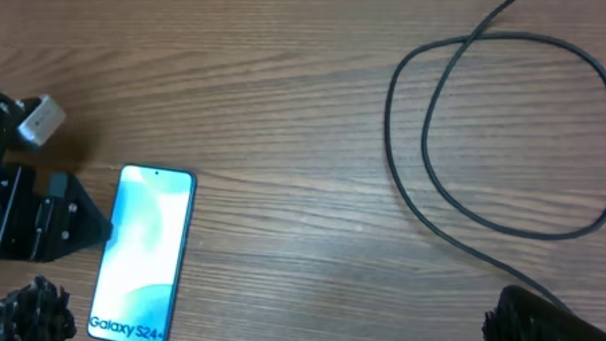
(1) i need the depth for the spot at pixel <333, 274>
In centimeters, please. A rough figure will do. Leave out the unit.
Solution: 38
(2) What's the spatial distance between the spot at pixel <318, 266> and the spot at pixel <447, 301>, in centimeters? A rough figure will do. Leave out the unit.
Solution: 11
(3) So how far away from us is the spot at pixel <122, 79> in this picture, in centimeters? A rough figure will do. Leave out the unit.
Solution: 43
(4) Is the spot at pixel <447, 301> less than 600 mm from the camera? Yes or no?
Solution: Yes.
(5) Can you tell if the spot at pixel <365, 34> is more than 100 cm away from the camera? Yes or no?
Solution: No.
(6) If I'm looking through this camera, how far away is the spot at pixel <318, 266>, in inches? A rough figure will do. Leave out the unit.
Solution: 15
